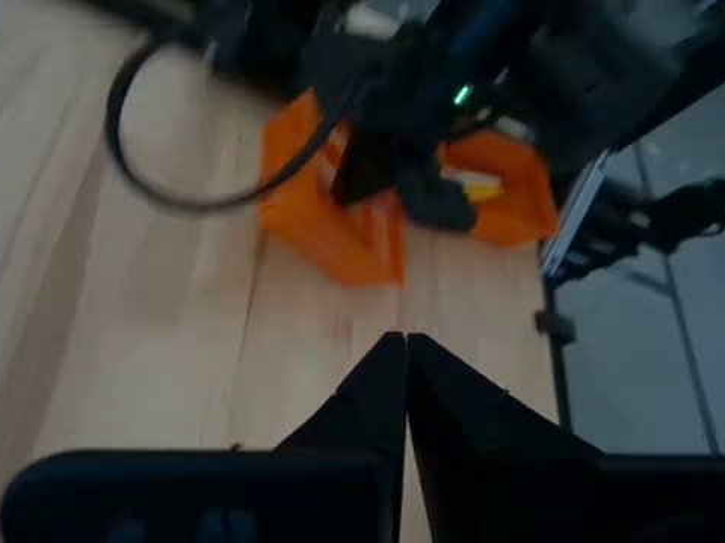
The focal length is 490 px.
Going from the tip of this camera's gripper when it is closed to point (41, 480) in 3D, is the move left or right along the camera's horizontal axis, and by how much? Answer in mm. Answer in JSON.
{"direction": "left", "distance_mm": 34}

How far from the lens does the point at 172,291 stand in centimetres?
36.8

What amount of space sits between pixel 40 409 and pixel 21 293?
0.255 ft

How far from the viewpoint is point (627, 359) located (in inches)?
79.32

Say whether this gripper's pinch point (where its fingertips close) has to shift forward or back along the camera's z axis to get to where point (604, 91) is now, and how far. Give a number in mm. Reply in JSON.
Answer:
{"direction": "forward", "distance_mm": 139}

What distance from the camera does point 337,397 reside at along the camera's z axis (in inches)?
2.92

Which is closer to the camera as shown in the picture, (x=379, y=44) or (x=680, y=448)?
(x=379, y=44)

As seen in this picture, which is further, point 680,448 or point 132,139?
point 680,448

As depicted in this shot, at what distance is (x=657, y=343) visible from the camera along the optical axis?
2169mm

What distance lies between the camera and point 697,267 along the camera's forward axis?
263.6 centimetres

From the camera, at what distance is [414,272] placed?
49.3 centimetres

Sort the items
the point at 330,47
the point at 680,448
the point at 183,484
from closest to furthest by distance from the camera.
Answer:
the point at 183,484
the point at 330,47
the point at 680,448

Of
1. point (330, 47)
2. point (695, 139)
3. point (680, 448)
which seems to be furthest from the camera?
point (695, 139)

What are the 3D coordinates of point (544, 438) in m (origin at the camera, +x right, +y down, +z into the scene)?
(0.023, 0.021, 0.062)

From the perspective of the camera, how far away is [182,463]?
35 mm

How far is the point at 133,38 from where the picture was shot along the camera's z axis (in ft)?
1.448

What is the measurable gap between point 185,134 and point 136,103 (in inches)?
1.80

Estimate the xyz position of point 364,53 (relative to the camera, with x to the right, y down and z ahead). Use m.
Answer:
(0.001, -0.130, 0.292)

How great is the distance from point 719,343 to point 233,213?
2825 millimetres

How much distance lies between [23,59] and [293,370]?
1.063 ft

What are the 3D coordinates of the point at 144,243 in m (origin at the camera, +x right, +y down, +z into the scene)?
(-0.166, -0.021, 0.372)

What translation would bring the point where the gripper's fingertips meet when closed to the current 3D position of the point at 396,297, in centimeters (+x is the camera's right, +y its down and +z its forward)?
(2.1, 0.5, 35.8)

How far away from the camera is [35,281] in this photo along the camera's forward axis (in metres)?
0.326

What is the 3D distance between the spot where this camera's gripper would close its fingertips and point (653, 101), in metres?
0.224

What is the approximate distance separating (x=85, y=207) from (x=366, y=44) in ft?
0.771

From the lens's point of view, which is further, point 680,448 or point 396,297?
point 680,448

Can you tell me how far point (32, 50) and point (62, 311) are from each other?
0.223 metres
